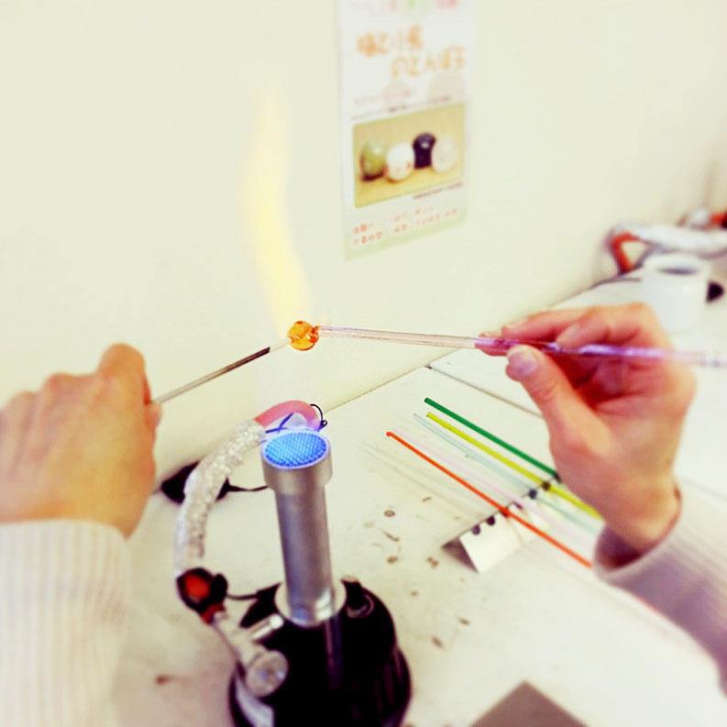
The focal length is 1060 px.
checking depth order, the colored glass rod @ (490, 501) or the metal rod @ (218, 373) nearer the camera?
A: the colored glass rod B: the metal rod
B
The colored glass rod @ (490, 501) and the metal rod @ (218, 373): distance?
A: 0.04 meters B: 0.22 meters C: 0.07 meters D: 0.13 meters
B
